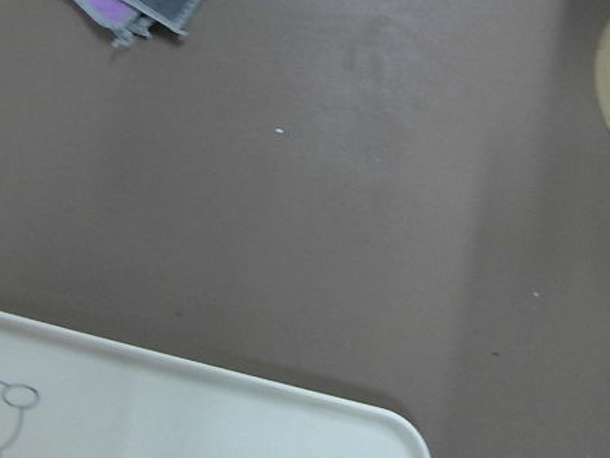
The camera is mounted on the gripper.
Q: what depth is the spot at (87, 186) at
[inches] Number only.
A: 14.5
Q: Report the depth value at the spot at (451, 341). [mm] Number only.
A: 376
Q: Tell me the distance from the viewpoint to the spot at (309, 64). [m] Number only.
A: 0.393
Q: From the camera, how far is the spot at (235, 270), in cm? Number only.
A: 37.1
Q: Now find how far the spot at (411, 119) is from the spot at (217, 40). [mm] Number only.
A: 129
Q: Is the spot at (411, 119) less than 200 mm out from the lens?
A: No.
